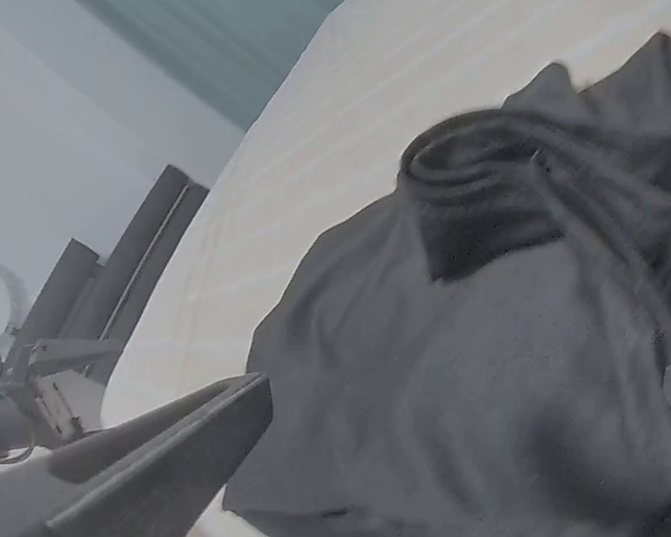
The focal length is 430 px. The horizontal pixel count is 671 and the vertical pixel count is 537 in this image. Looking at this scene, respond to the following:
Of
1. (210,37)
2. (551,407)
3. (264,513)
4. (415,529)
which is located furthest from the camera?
(210,37)

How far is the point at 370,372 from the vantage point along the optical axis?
0.691 feet

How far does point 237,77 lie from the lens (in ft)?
7.624

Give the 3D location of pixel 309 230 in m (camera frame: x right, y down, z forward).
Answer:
(-0.025, -0.036, 0.423)

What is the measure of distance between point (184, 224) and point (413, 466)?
2.474 meters

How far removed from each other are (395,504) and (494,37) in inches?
13.16

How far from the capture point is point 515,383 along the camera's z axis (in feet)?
0.453

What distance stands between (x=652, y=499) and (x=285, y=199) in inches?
19.57

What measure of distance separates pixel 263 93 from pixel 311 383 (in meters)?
2.402

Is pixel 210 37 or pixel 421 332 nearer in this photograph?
pixel 421 332

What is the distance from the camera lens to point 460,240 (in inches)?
6.34

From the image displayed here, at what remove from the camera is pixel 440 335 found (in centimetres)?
17.9

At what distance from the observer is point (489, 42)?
311 mm

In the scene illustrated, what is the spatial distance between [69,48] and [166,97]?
2.073ft

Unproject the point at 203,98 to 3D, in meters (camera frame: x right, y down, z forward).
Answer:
(-0.849, -0.996, 2.569)

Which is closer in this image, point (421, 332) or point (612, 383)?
point (612, 383)

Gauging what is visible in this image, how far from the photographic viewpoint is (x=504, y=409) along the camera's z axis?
13.8 centimetres

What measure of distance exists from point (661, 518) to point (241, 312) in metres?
0.420

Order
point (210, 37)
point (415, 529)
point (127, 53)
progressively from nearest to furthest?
1. point (415, 529)
2. point (210, 37)
3. point (127, 53)

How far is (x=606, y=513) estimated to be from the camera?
10.0 centimetres

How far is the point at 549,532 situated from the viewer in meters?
0.111

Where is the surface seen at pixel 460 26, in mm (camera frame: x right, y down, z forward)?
(119, -243, 379)

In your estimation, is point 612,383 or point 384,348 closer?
point 612,383
